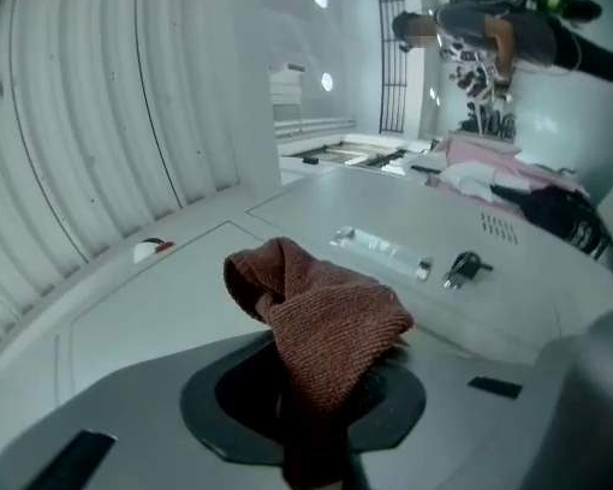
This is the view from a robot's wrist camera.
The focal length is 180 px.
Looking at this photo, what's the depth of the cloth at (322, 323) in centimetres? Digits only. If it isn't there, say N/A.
7.1
